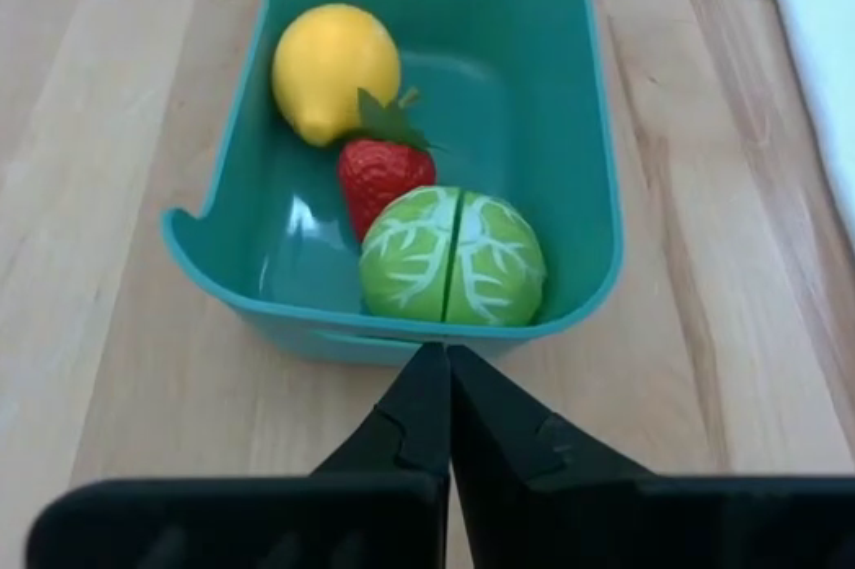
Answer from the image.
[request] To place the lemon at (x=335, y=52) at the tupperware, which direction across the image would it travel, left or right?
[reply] right
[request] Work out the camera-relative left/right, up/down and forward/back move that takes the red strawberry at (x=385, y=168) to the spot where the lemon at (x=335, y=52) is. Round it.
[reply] left by 2cm, then up by 4cm, then forward by 0cm
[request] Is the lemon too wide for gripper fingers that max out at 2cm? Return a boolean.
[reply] true
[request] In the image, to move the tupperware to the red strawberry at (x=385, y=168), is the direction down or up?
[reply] down
